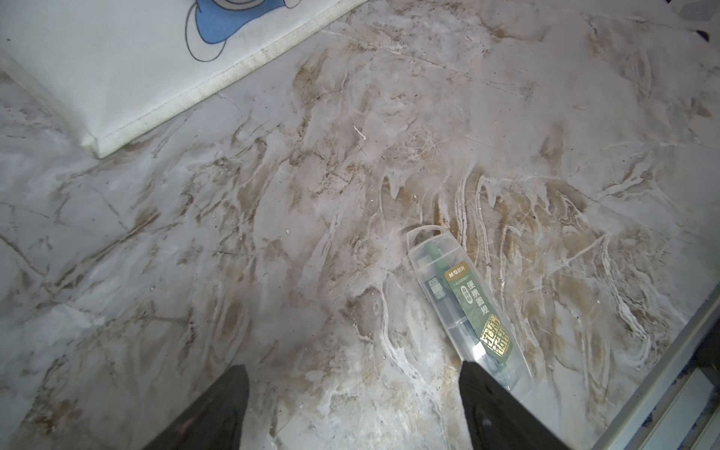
Counting only the direction the gripper points, the green label at 491,332 is ahead of the jaw tips by seven centimetres.
The side-to-side move that centers the gripper on the green label at 491,332 is ten centimetres to the right.
